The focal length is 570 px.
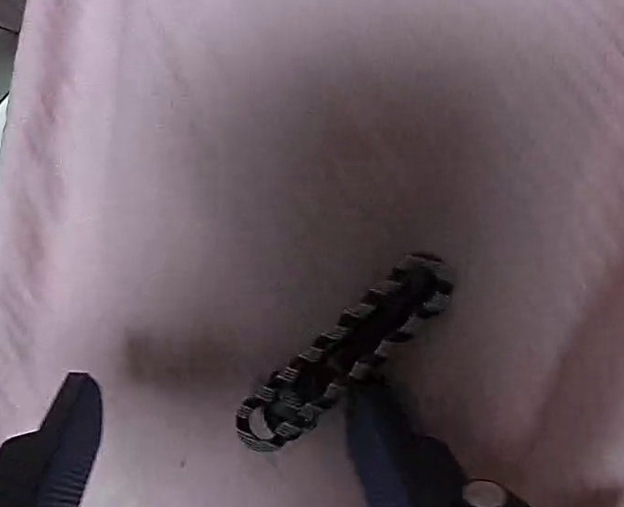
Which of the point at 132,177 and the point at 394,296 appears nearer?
the point at 394,296

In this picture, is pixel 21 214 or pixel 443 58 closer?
pixel 443 58

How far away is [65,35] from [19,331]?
0.084m

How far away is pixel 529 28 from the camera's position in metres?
0.100

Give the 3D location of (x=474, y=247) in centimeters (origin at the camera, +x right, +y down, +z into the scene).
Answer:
(3.2, -0.1, 10.8)

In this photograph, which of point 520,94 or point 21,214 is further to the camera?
point 21,214

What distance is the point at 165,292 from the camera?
0.133 m

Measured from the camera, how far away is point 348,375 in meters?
0.111

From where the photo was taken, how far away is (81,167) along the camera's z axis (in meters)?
0.136

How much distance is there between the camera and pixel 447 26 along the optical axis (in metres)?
0.106

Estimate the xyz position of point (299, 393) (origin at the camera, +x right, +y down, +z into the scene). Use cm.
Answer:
(-0.2, 2.8, 11.3)

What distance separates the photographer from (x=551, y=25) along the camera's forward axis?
0.098 meters

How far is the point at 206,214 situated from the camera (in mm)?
127

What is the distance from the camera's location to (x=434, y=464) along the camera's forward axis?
0.088 m

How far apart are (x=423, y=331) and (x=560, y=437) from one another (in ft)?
0.118

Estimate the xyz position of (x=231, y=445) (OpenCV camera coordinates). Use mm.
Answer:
(-18, 47, 131)

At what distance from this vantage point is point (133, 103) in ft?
0.426

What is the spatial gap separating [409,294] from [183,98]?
67mm

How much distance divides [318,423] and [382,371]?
0.020 metres

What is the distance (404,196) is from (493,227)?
0.062 ft

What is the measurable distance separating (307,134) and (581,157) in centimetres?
5.6
